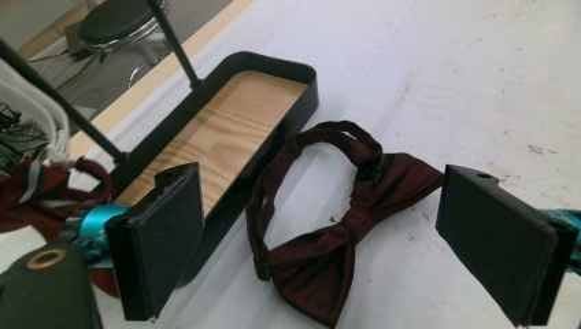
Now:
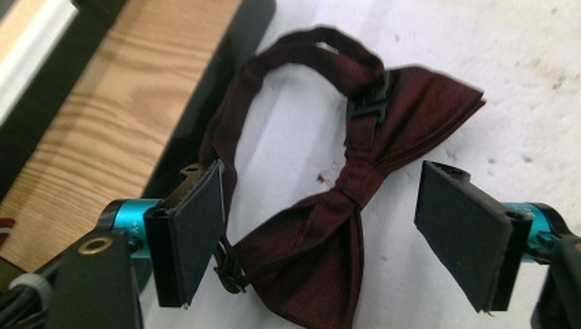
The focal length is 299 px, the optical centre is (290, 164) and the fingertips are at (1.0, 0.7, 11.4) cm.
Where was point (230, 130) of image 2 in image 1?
[275, 178]
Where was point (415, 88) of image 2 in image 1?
[402, 166]
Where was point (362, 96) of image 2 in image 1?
[366, 167]
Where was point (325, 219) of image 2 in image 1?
[330, 240]
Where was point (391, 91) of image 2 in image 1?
[386, 166]
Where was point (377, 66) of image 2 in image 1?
[378, 150]
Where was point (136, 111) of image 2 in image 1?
[213, 157]
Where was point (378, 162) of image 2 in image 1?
[371, 210]
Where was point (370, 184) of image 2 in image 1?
[364, 223]
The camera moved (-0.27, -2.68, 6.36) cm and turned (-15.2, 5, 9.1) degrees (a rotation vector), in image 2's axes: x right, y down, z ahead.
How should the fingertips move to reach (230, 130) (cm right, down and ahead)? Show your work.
Same point in image 1: (275, 178)
Lens distortion: small
Without the rotation = (275, 178) rotated by (15.2, -5, -9.1) degrees = (244, 102)
Parallax in y = 102 - 130 = -28 px
Pixels from centre = 102 - 164 = -62 px
Depth = (focal length * move down - pixels from centre * move ahead) / parallax = (299 * (-2.68) - (-62) * 6.36) / (-28) = (-801.32 - (-394.32)) / (-28) = -407 / (-28) = 14.5 cm
Right of the camera = (x - centre x) * depth / focal length = (230 - 290) * 14.5 / 299 = -2.9 cm
Down from the camera = (y - centre y) * depth / focal length = (130 - 164) * 14.5 / 299 = -1.6 cm
From the fingertips = (right, down, depth) - fingertips = (-2.9, -1.6, 14.5) - (1.0, 0.7, 11.4) = (-3.9, -2.3, 3.1) cm
Between the fingers? no
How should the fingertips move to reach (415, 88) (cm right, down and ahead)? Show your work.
Same point in image 1: (402, 166)
Lens distortion: small
Without the rotation = (402, 166) rotated by (15.2, -5, -9.1) degrees = (370, 70)
Parallax in x = 370 - 415 = -45 px
Pixels from centre = 370 - 290 = 80 px
Depth = (focal length * move right - pixels from centre * move ahead) / parallax = (299 * (-0.27) - 80 * 6.36) / (-45) = (-80.73 - 508.8) / (-45) = -589.53 / (-45) = 13.1 cm
Right of the camera = (x - centre x) * depth / focal length = (415 - 290) * 13.1 / 299 = 5.5 cm
Down from the camera = (y - centre y) * depth / focal length = (88 - 164) * 13.1 / 299 = -3.3 cm
From the fingertips = (right, down, depth) - fingertips = (5.5, -3.3, 13.1) - (1.0, 0.7, 11.4) = (4.5, -4.0, 1.7) cm
Between the fingers? no
